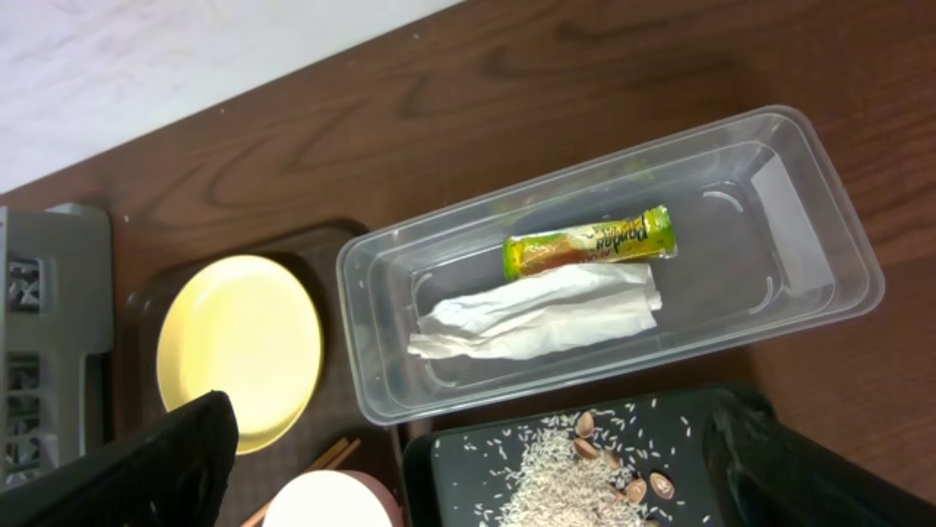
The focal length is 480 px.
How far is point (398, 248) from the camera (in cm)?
37.8
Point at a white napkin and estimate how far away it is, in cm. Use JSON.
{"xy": [579, 305], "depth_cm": 35.9}
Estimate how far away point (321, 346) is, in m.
0.430
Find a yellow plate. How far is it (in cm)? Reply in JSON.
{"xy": [242, 334], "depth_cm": 47.2}
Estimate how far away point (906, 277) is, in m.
0.332
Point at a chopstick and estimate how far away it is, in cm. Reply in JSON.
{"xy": [342, 448], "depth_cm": 42.2}
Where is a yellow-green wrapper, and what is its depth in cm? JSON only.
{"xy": [638, 236], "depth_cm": 36.4}
